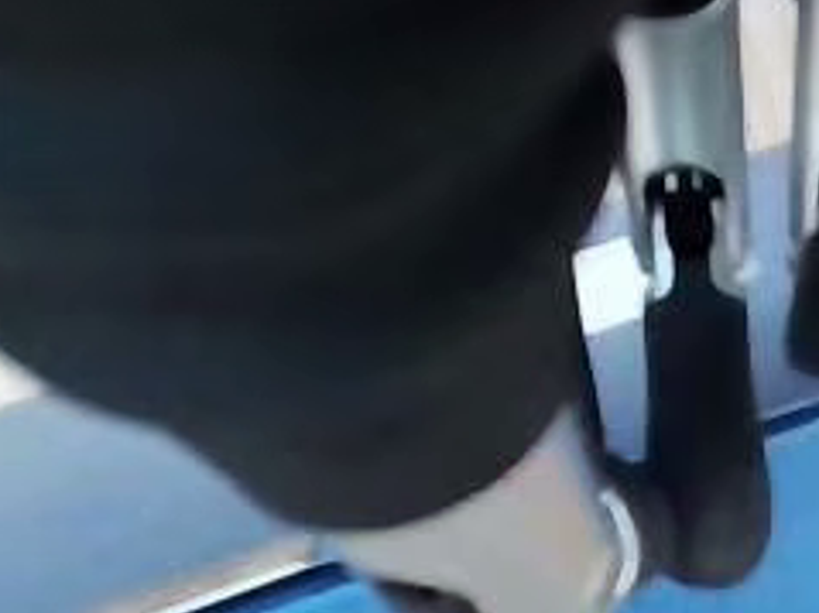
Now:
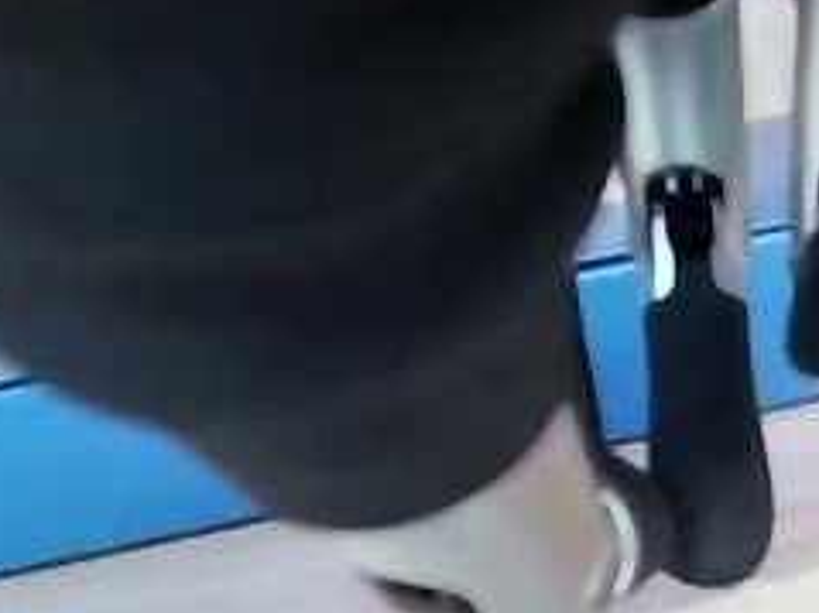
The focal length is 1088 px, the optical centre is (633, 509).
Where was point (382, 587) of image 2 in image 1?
on the gripper
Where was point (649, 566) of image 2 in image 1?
on the gripper
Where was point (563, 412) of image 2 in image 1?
on the gripper
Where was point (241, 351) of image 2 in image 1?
on the gripper
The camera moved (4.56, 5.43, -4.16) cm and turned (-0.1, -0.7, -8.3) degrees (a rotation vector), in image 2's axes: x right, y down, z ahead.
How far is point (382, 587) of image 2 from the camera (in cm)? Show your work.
Match in image 1: it moves with the camera, so can't triangulate
Depth by eye ~ 9.7 cm
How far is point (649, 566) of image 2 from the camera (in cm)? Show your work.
Match in image 1: it moves with the camera, so can't triangulate
Depth by eye ~ 11.6 cm
